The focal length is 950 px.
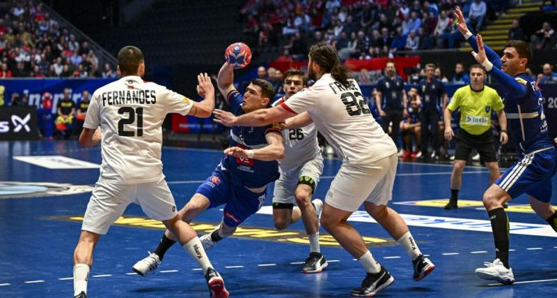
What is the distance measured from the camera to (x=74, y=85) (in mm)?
34719

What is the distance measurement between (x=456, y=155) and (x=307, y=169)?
16.5 feet

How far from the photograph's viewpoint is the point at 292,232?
11766mm

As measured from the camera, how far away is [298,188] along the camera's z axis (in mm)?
9414

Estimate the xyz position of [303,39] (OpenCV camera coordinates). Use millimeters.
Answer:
(900, -3978, 34406)

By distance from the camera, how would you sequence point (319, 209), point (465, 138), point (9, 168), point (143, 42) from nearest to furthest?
point (319, 209), point (465, 138), point (9, 168), point (143, 42)

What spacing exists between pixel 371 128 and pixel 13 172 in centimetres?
1364

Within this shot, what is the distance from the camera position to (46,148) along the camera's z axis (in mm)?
27594

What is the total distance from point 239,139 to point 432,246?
2.78 m

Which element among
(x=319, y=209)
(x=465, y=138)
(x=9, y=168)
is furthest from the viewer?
(x=9, y=168)

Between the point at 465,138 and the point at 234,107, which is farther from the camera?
the point at 465,138

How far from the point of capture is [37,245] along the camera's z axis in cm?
1059

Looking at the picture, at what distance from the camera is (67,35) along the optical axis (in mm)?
39625

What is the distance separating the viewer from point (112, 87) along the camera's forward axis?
7438mm

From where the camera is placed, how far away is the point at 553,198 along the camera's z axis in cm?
1534

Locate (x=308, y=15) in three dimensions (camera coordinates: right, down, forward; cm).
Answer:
(116, -520, 3697)

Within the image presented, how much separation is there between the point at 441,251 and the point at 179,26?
3391 centimetres

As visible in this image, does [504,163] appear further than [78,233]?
Yes

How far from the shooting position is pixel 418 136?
2430 centimetres

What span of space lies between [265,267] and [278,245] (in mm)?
1476

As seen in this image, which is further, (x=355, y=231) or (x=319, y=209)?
(x=319, y=209)

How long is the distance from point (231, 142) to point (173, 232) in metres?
1.85

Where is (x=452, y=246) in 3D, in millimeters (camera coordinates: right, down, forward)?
(1943, 1086, 10531)
